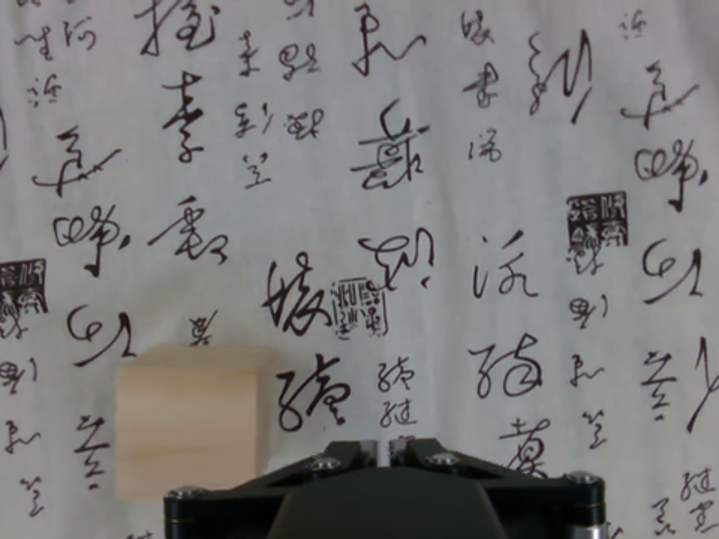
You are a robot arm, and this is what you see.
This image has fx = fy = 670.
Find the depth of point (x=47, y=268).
35 centimetres from the camera.

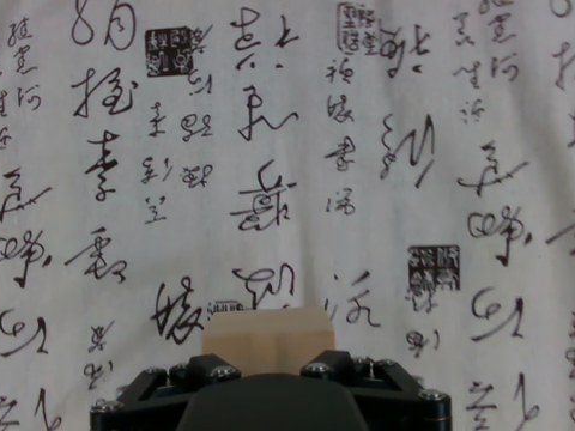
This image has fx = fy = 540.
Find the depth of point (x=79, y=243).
34 centimetres from the camera.

